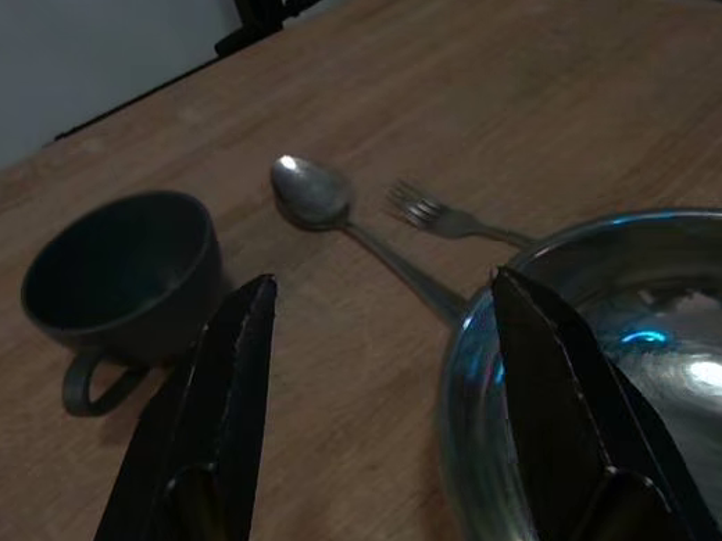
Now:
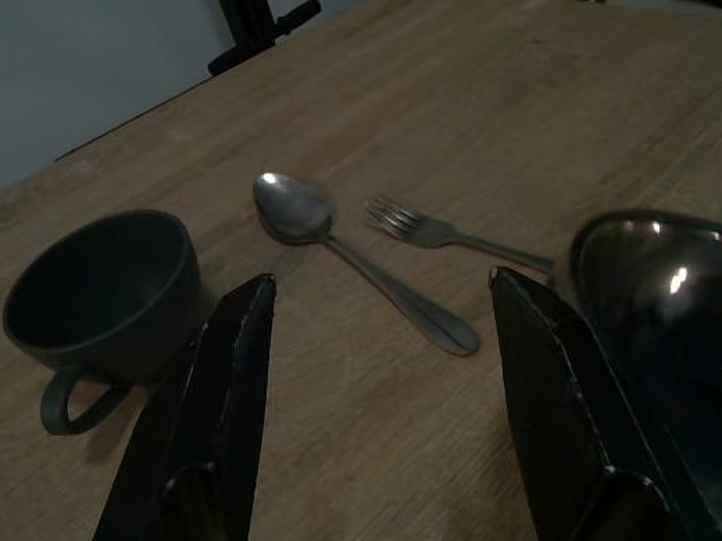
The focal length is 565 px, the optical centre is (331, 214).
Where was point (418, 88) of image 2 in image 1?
[436, 75]
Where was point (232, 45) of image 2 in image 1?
[239, 26]
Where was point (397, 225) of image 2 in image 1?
[418, 214]
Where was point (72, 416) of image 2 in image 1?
[93, 398]
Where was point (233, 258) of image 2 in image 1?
[250, 242]
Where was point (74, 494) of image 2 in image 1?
[92, 475]
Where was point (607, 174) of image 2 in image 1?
[630, 168]
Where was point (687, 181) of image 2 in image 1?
[713, 177]
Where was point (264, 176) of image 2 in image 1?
[282, 160]
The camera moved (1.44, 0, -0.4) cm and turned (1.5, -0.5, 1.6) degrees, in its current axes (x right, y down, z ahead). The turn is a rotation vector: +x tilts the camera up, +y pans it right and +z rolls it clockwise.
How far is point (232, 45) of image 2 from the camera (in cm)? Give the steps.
Match in image 1: (239, 26)
Lens distortion: small
Without the rotation = (239, 26) rotated by (-1.5, 0.5, -1.6) degrees = (240, 45)
Shift in x = 240 − 232 = 8 px, too small to triangulate
Estimated depth ≈ 112.6 cm
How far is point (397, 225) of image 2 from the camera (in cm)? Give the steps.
Match in image 1: (418, 214)
Lens distortion: small
Without the rotation = (418, 214) rotated by (-1.5, 0.5, -1.6) degrees = (423, 226)
Shift in x = 423 − 397 = 26 px
Pixels from centre = 423 − 331 = 92 px
Depth = (focal length × move right − pixels from centre × move ahead) / shift = (565 × 1.44 − 92 × (-0.4)) / 26 = (813.6 − (-36.8)) / 26 = 850.4 / 26 = 32.7 cm
